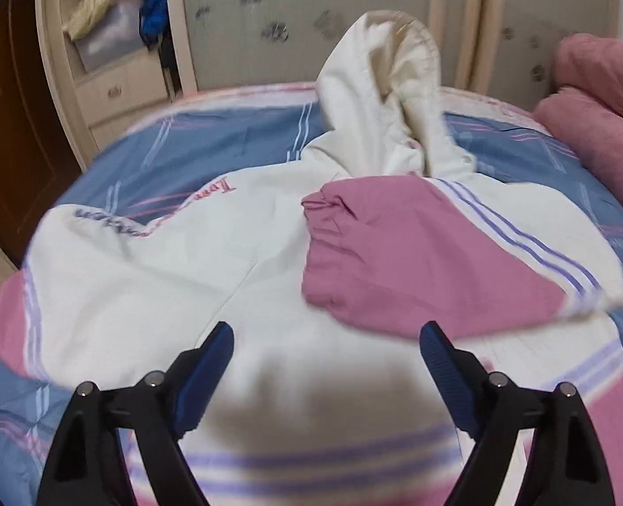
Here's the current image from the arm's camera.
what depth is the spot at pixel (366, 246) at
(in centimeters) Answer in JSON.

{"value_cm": 21.5}

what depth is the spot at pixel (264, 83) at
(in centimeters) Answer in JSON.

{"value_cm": 68.3}

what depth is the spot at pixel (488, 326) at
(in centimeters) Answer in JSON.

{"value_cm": 16.3}

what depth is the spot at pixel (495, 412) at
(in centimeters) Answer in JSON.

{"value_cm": 5.3}

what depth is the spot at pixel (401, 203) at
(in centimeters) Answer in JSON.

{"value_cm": 23.7}

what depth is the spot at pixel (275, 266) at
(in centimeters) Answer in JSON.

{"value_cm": 21.1}

